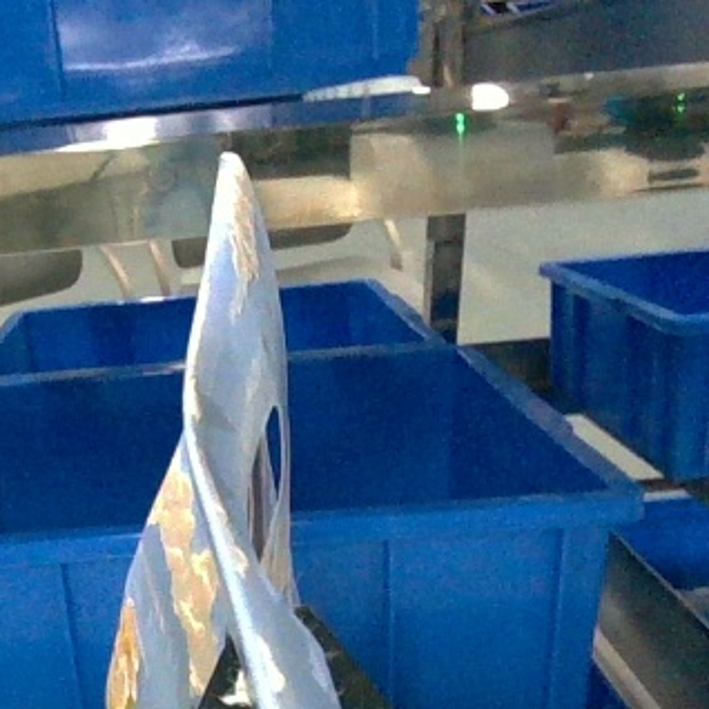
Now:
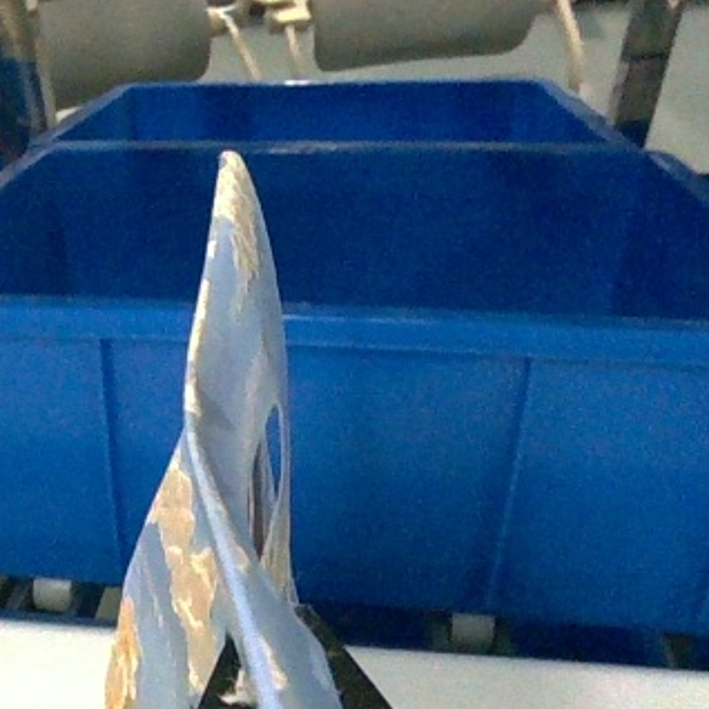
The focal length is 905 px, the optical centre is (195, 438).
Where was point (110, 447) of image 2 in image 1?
[72, 646]
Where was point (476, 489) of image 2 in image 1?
[364, 643]
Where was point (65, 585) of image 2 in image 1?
out of view
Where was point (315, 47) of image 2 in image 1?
[174, 254]
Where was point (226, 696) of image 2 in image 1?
on the gripper
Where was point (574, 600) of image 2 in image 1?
out of view
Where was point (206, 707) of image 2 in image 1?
on the gripper
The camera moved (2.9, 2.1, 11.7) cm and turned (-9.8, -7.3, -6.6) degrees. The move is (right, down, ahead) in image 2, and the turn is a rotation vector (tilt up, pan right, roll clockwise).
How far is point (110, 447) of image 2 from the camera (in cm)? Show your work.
Same point in image 1: (72, 646)
Lens distortion: small
Without the rotation = (72, 646) rotated by (9.8, 7.3, 6.6) degrees = (176, 478)
Parallax in x = 176 − 110 = 66 px
Pixels from centre = 176 − 195 = -19 px
Depth = (focal length × move right − pixels from centre × move ahead) / parallax = (905 × 2.9 − (-19) × 11.7) / 66 = (2624.5 − (-222.3)) / 66 = 2846.8 / 66 = 43.1 cm
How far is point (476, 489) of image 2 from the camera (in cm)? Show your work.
Same point in image 1: (364, 643)
Lens distortion: small
Without the rotation = (364, 643) rotated by (9.8, 7.3, 6.6) degrees = (465, 513)
Parallax in y = 513 − 489 = 24 px
Pixels from centre = 513 − 438 = 75 px
Depth = (focal length × move down − pixels from centre × move ahead) / parallax = (905 × 2.1 − 75 × 11.7) / 24 = (1900.5 − 877.5) / 24 = 1023 / 24 = 42.6 cm
